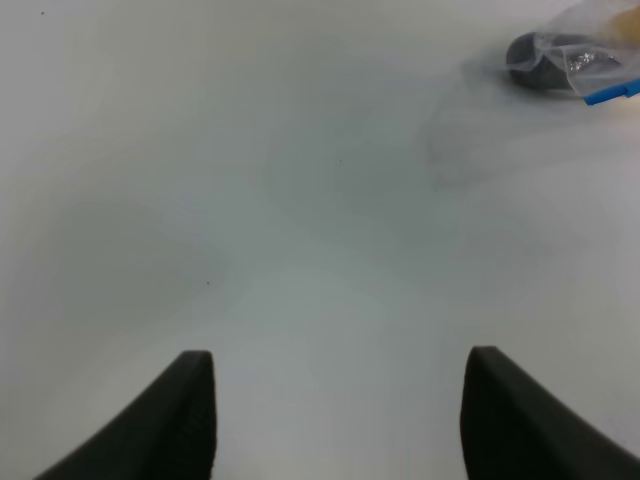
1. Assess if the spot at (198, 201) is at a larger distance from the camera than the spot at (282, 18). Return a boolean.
False
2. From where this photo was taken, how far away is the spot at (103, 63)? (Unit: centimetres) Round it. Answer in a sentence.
The spot at (103, 63) sits about 51 cm away.
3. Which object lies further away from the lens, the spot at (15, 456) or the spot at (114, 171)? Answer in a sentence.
The spot at (114, 171) sits farther back.
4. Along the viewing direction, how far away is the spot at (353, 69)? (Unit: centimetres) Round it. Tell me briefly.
Depth: 53 cm.
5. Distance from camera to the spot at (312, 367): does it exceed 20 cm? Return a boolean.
True
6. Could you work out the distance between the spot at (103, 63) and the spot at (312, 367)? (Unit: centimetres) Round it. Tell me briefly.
Estimated: 33 cm.
